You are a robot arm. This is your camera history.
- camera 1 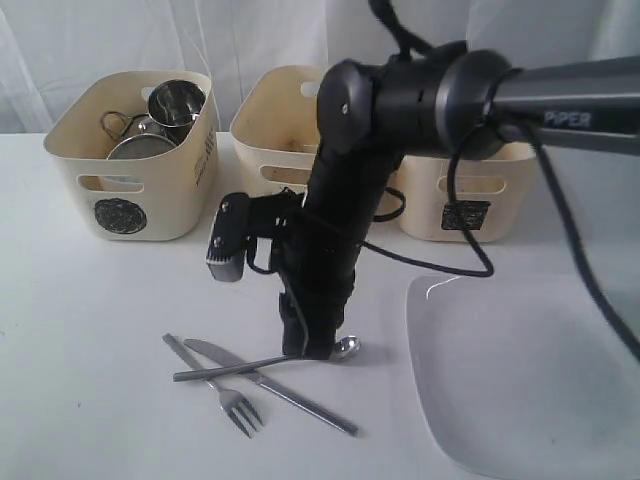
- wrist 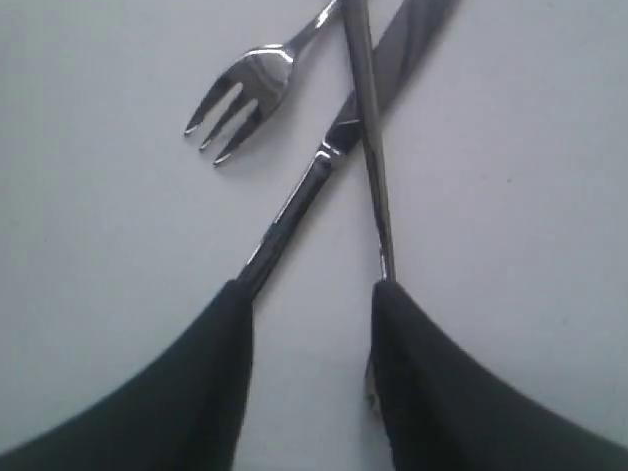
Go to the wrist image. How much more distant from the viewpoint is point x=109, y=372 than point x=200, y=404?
0.139 m.
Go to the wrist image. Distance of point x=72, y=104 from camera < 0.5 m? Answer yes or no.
Yes
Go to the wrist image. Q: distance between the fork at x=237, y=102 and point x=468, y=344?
My estimate is 0.132 m.
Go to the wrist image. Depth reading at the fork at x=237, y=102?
Around 0.194 m.
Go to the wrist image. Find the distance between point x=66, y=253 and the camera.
It's about 0.211 m away.
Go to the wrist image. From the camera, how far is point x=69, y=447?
Around 0.063 m.
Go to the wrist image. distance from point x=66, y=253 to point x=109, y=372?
Around 0.054 m, point to point.
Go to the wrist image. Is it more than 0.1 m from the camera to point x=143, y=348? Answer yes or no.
Yes
